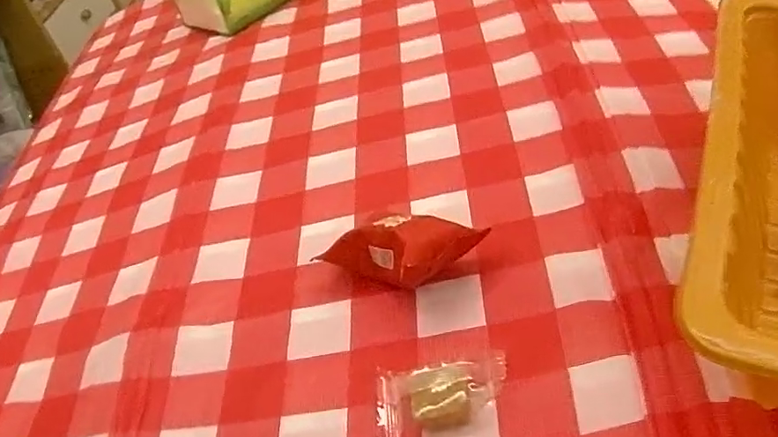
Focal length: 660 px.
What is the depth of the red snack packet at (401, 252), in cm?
28.1
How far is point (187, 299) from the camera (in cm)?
31.8
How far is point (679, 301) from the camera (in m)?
0.165
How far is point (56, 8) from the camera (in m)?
1.109
